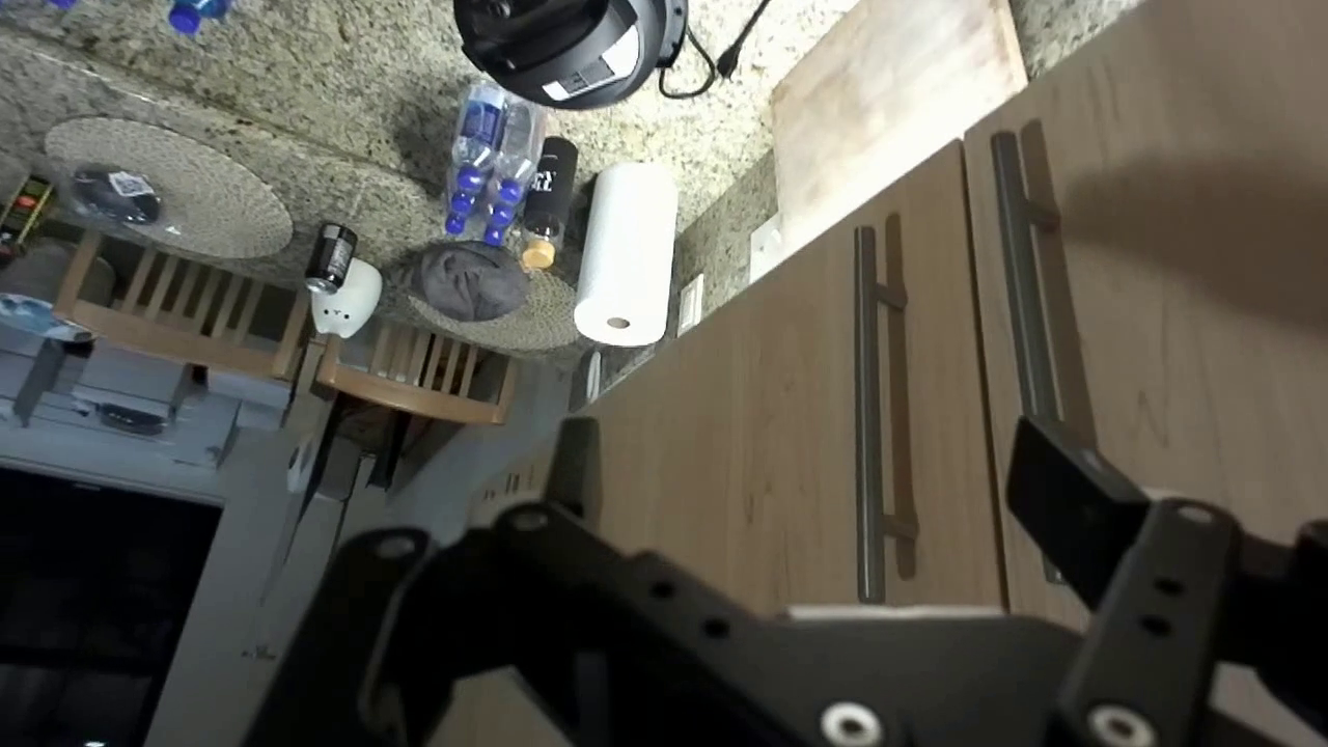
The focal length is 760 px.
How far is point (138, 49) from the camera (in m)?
1.13
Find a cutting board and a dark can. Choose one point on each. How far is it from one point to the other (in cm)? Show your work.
Cutting board: pixel (915, 65), depth ~ 87.6 cm
Dark can: pixel (334, 247), depth ~ 134.9 cm
Gap in the image plane ~ 88.6 cm
Depth gap = 134.9 - 87.6 = 47.3 cm
Distance = sqrt(gap in the image plane**2 + depth gap**2) = sqrt(88.6**2 + 47.3**2) = 100.4 cm
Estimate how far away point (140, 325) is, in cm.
170.7
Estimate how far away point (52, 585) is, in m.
3.90
